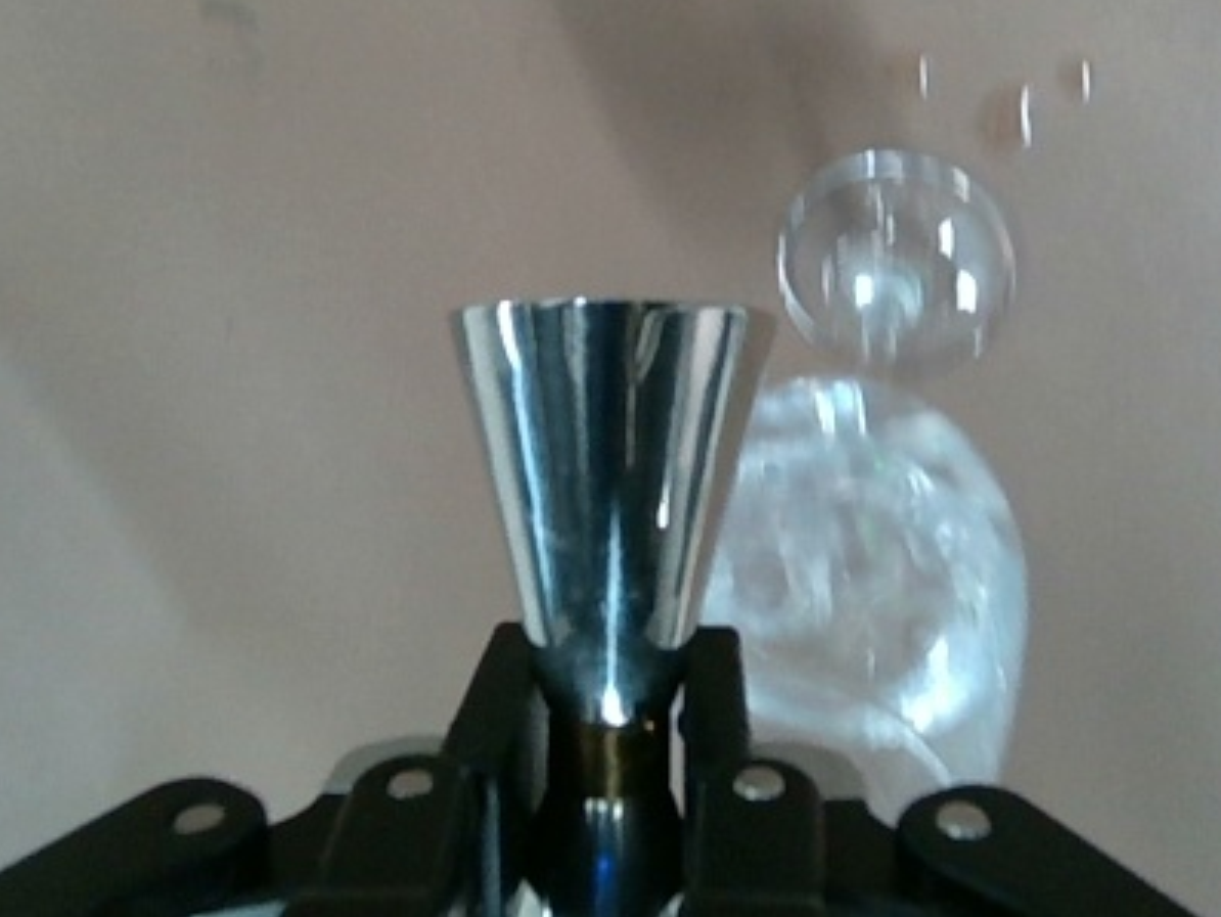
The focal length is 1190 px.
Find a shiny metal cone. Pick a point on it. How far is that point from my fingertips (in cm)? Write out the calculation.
Where the fingertips would meet: at (613, 741), depth ≈ 16.4 cm
Shiny metal cone: at (612, 403), depth ≈ 12.9 cm
Forward = object depth - fingertip depth = 12.9 - 16.4 = -3.5 cm
Right of the fingertips ≈ 0.2 cm
Down from the fingertips ≈ -5.0 cm
Total distance = √(forward² + right² + down²) = √((-3.5)² + 0.2² + (-5.0)²) = 6.1 cm
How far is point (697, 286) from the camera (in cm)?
37.4
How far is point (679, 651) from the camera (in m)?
0.140
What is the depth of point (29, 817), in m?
0.625
